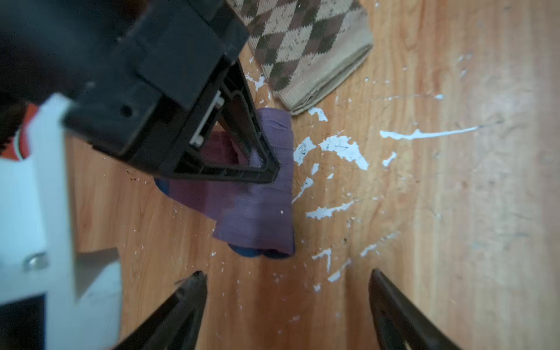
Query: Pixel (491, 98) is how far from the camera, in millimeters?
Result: 109
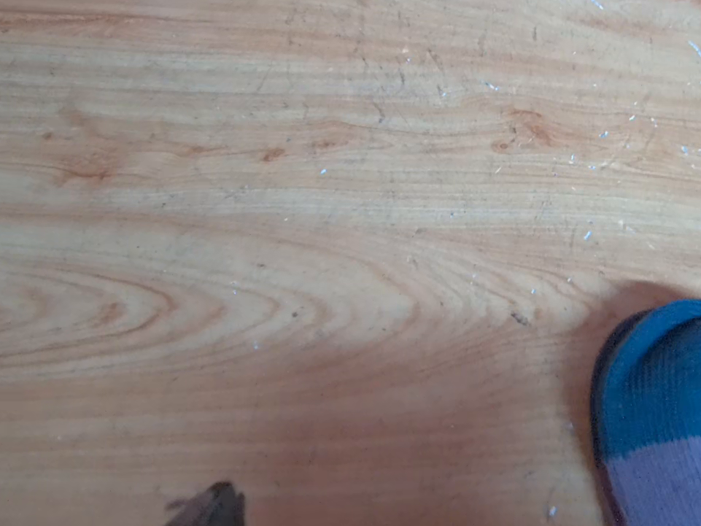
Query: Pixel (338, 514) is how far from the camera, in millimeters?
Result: 155
